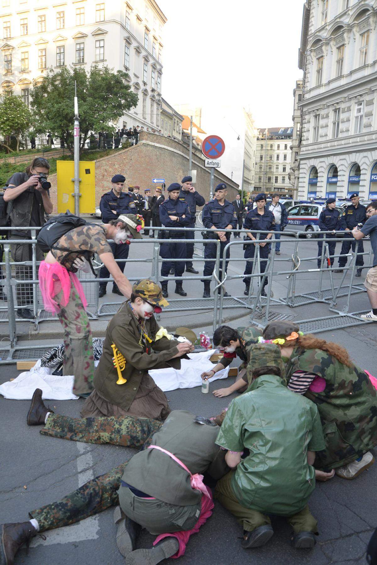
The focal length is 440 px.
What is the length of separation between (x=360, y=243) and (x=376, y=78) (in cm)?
2614

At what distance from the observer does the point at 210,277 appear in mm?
6125

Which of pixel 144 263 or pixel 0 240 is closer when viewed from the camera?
pixel 0 240

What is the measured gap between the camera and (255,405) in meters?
2.53

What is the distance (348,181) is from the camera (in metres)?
32.1

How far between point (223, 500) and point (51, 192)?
29.4 m

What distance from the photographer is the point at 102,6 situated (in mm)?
45000

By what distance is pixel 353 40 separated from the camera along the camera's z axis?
3169cm

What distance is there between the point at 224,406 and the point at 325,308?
4242 mm

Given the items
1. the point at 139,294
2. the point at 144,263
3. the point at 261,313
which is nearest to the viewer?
the point at 139,294

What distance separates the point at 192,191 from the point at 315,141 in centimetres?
3120

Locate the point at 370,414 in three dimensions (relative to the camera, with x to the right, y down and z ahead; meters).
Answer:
(1.29, 0.94, 3.11)

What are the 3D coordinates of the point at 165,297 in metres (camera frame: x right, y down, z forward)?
(-0.38, 0.25, 7.27)

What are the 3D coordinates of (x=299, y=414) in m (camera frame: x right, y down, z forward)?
(0.64, 0.76, 2.53)

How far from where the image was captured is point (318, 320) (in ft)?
22.8

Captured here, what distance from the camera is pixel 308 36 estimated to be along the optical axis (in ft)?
124

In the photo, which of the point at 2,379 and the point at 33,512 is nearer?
the point at 33,512

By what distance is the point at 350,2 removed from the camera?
3212 centimetres

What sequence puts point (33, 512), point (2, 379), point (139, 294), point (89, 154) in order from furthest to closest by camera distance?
point (89, 154) > point (2, 379) > point (139, 294) > point (33, 512)

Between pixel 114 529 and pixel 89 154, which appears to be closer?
pixel 114 529

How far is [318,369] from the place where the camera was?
2.95m

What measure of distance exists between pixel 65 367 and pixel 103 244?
1.31 metres

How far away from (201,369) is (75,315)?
1.61 metres
